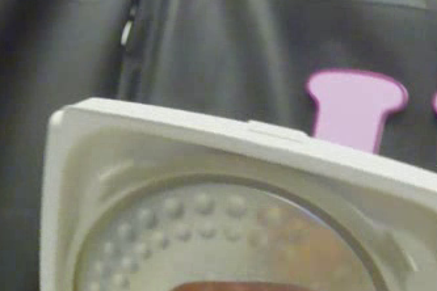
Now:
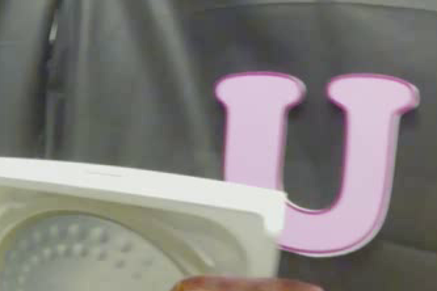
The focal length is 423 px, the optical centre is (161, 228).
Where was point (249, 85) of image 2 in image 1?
[347, 84]
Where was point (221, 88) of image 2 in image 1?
[314, 82]
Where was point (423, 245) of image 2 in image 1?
out of view
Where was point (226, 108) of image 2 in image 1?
[317, 103]
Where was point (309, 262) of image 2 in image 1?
hidden
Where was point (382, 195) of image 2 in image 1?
out of view
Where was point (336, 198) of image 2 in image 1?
hidden
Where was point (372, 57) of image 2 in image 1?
out of view
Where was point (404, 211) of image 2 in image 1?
out of view
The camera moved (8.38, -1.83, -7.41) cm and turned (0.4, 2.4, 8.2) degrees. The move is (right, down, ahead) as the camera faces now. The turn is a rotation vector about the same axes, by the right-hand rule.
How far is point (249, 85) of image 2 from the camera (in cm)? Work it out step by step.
In image 1: (347, 84)
Lens distortion: too large to triangulate
Depth by eye ≈ 64.0 cm
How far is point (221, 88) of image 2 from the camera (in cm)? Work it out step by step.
In image 1: (314, 82)
Lens distortion: too large to triangulate
Depth by eye ≈ 67.0 cm
